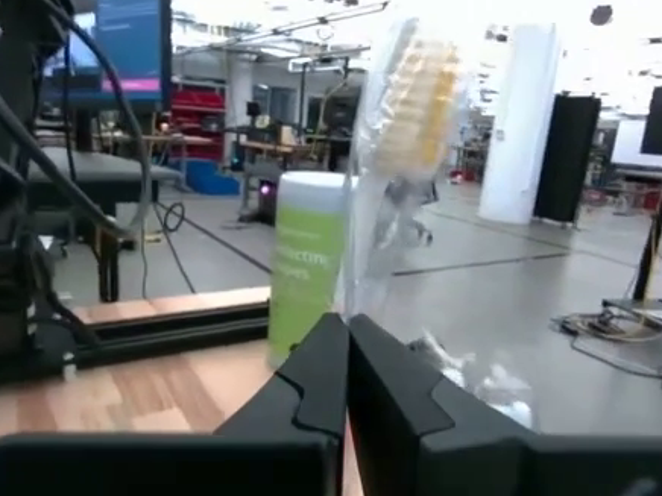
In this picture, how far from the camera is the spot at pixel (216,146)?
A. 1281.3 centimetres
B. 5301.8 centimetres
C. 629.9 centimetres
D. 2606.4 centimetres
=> C. 629.9 centimetres
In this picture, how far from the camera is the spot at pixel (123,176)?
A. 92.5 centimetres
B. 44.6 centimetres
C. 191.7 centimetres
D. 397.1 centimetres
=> A. 92.5 centimetres
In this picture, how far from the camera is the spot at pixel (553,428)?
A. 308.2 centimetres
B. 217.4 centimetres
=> B. 217.4 centimetres
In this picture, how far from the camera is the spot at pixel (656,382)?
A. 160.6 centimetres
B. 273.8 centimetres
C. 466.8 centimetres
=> B. 273.8 centimetres
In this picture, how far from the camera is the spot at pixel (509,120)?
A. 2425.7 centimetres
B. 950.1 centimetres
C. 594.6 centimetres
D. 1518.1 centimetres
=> C. 594.6 centimetres
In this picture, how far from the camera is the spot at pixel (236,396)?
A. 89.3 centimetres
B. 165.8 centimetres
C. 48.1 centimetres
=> C. 48.1 centimetres
